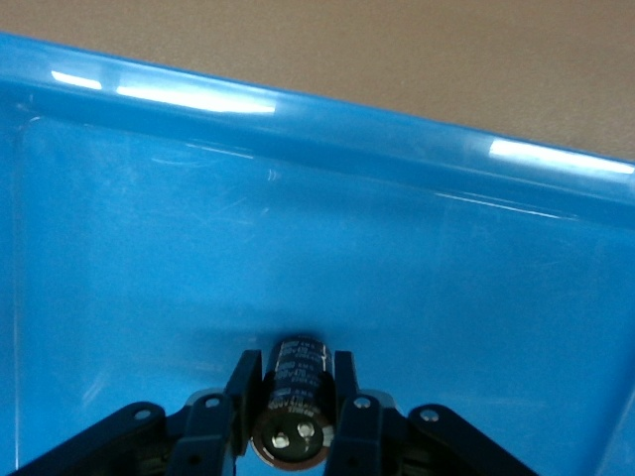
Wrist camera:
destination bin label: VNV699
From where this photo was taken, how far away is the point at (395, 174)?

14.8 centimeters

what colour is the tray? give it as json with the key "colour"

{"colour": "blue"}

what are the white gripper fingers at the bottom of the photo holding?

the gripper fingers are actually black, and they're holding a dark cylinder that looks like a capacitor.

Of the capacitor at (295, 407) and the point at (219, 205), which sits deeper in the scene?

the point at (219, 205)

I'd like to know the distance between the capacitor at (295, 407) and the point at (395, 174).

9.1 centimeters

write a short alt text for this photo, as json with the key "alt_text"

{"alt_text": "a robot gripper holding a cylindrical capacitor over an otherwise empty plastic tray"}

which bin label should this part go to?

bin VNV699

